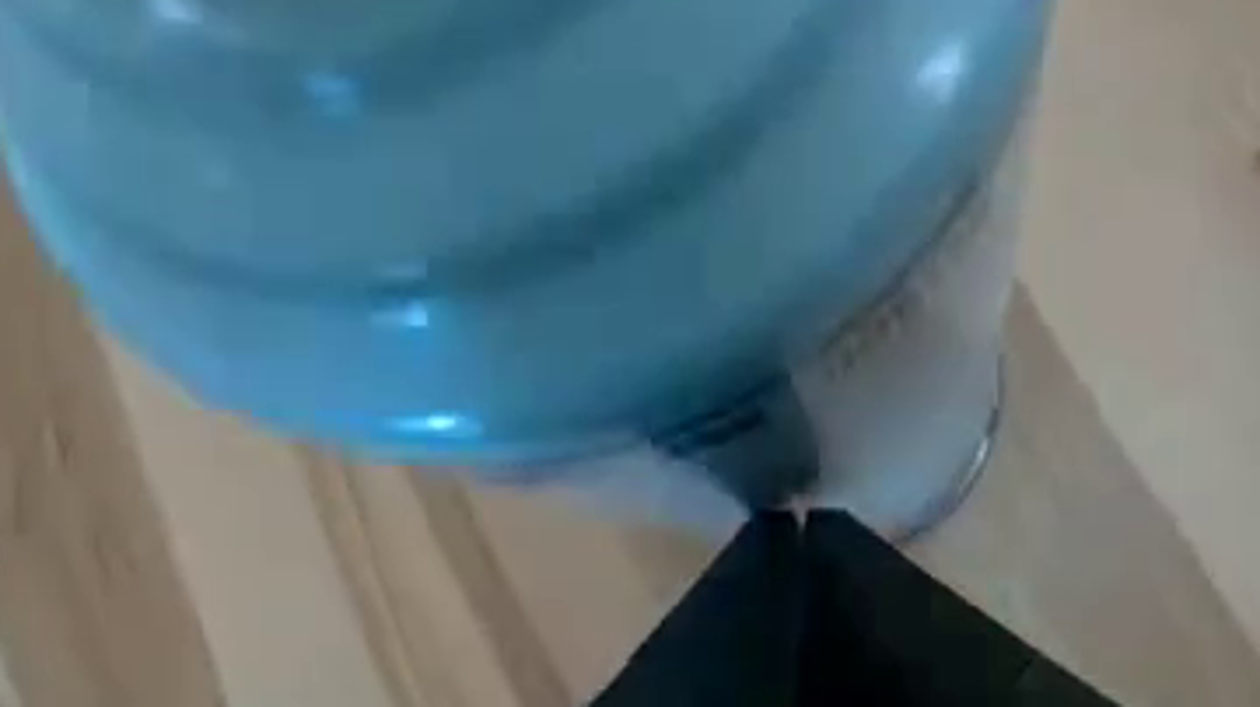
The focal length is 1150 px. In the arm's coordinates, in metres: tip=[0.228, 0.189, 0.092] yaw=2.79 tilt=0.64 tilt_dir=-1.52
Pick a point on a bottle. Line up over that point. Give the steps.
Bottle: at (537, 89)
Where the gripper would land: (916, 593)
Gap right in the picture ≈ -0.003 m
Gap up in the picture ≈ 0.021 m
Picture right, in the arm's axes = (cos(yaw), sin(yaw)) = (cos(2.79), sin(2.79)) = (-0.939, 0.344)
Picture up, in the arm's axes = (-sin(yaw), cos(yaw)) = (-0.344, -0.939)
Move = gap right * picture right + gap up * picture up = -0.003 * (-0.939, 0.344) + 0.021 * (-0.344, -0.939) = (-0.004, -0.021) m
New position = tip + move = (0.228, 0.189) + (-0.004, -0.021) = (0.224, 0.168) m
Distance to move = sqrt((-0.004)^2 + (-0.021)^2) = 0.021 m
Lined up before moving (within 0.02 m)? 0.021 >= 0.02, so no
